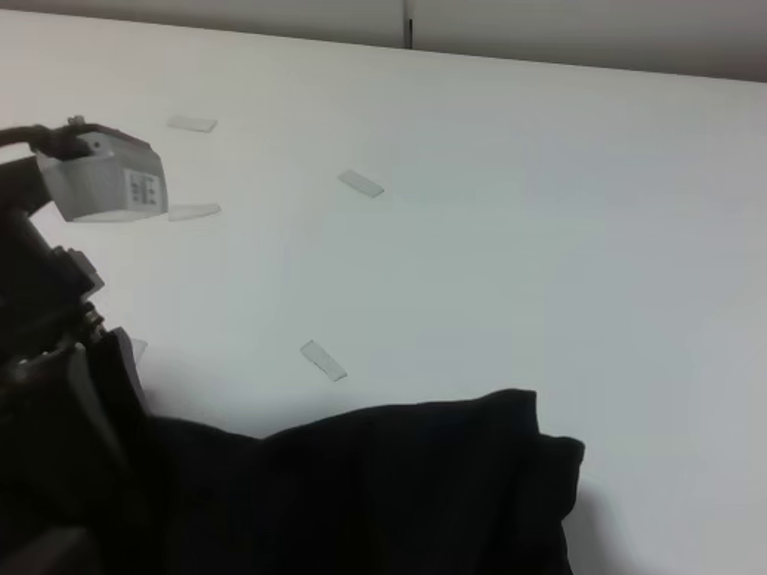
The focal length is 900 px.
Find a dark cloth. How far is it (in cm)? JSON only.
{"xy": [368, 558], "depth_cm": 37.9}
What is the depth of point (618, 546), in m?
0.41
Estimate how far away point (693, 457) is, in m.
0.45
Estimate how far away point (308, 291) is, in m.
0.52
